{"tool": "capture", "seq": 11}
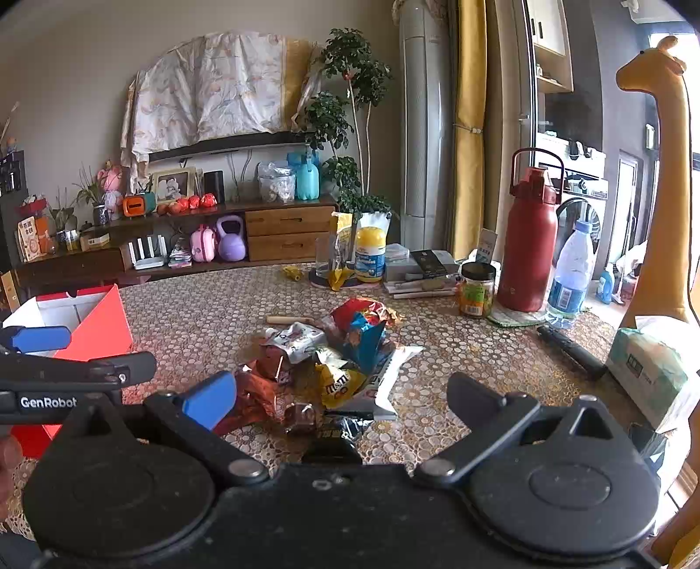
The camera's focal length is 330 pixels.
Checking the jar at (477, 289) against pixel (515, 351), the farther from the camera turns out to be the jar at (477, 289).
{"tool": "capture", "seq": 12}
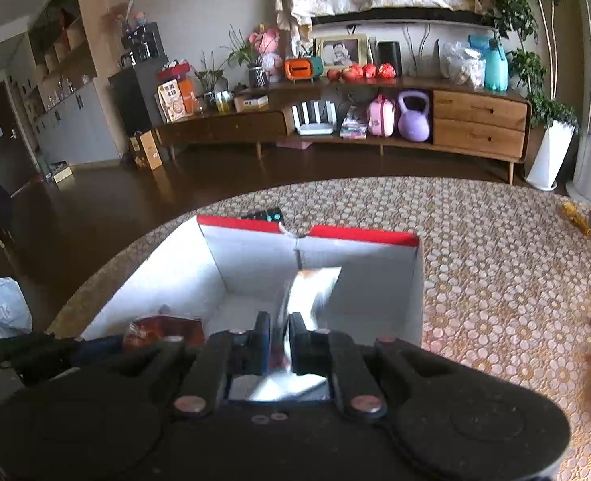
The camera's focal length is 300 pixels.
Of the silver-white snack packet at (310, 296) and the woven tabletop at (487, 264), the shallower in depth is the silver-white snack packet.
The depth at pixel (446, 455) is 3.8 cm.
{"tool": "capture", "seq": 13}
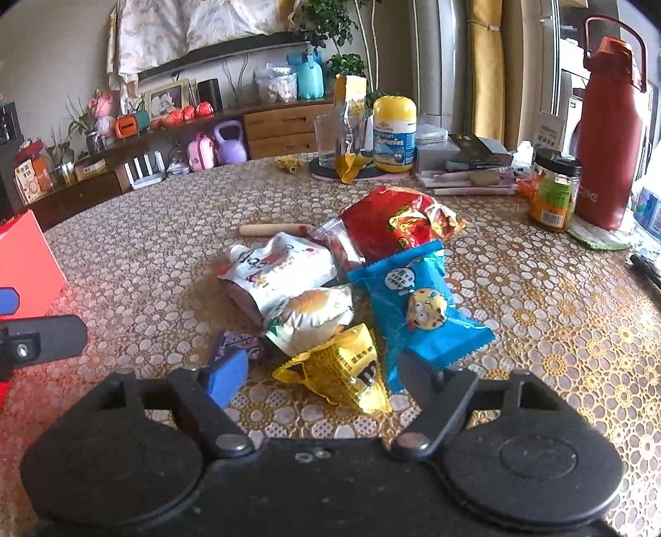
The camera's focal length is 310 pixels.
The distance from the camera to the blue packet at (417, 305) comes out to 16.9 cm.
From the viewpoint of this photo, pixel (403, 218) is 22.0 cm away.
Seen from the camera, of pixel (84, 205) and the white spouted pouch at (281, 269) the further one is pixel (84, 205).
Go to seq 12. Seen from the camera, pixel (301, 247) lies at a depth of 25.5 cm.
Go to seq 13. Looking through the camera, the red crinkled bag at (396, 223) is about 21.7 cm away.
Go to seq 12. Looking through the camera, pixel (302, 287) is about 14.2 cm away.
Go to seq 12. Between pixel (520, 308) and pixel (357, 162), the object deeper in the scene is pixel (357, 162).
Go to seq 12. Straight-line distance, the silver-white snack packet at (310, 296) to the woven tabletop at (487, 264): 28.4 cm.
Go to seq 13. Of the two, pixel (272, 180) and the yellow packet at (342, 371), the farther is pixel (272, 180).
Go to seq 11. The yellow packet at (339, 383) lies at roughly 35.5 cm from the camera.
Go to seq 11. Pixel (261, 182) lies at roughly 170.2 cm from the camera.
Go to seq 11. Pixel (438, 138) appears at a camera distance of 154.8 cm.
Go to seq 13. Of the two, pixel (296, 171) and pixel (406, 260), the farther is pixel (296, 171).
